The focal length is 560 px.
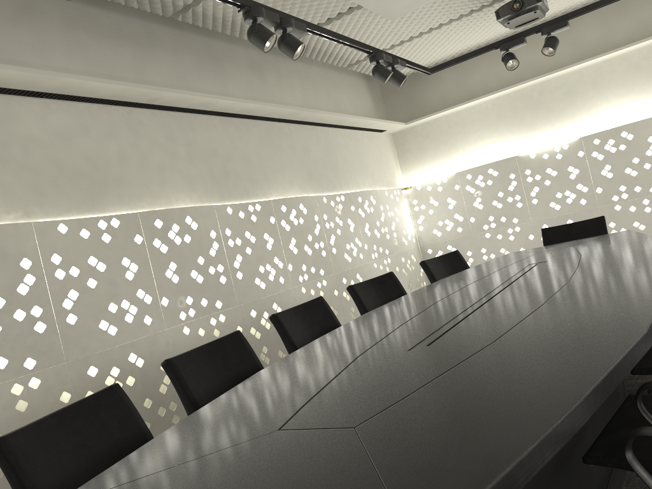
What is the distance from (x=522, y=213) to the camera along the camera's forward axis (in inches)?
215

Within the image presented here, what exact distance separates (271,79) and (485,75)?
92.6 inches

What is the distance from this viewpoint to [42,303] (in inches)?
98.7

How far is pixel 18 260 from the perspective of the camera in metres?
2.45

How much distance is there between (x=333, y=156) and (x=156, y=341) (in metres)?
2.63

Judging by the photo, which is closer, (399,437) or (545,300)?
(399,437)

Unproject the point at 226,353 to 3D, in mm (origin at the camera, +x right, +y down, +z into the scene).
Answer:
(-367, 400, 2078)

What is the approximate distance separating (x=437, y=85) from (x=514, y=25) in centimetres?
171

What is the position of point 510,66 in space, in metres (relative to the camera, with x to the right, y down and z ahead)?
(1.28, -1.23, 3.92)

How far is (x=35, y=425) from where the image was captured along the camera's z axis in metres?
1.32

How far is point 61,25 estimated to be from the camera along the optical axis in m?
2.95

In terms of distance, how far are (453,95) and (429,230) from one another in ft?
4.63

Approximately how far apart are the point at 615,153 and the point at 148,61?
13.0 ft

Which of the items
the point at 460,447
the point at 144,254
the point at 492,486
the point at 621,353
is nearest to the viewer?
the point at 492,486

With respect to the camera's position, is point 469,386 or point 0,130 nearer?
point 469,386

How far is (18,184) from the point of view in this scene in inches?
102

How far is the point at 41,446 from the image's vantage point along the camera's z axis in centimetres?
129

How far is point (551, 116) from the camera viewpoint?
535cm

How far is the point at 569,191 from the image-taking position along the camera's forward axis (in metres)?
5.35

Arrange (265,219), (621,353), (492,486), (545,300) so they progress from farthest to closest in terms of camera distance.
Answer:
(265,219), (545,300), (621,353), (492,486)

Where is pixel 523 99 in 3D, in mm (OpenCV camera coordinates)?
(1907, -1408, 5465)

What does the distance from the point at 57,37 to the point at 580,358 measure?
291 cm

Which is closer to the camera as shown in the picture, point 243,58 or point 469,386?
point 469,386
